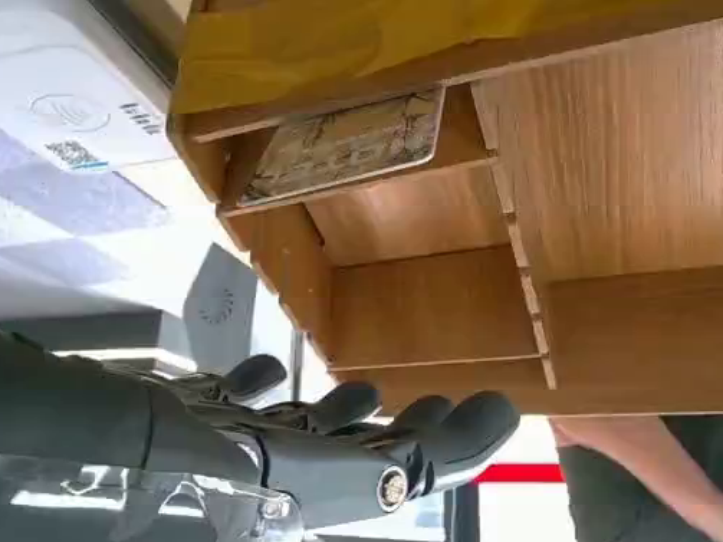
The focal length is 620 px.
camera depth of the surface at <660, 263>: 27.0 centimeters
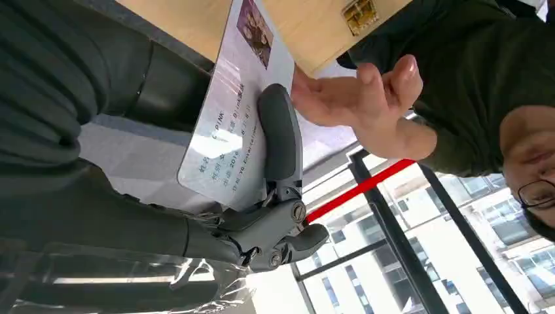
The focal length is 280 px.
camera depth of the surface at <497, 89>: 62.9 centimeters
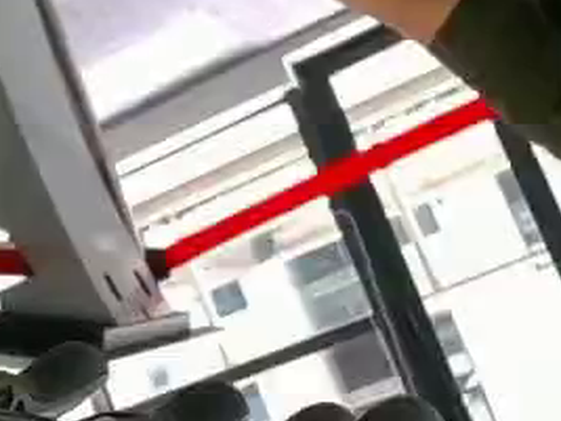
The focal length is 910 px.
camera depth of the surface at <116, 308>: 126.7 centimeters
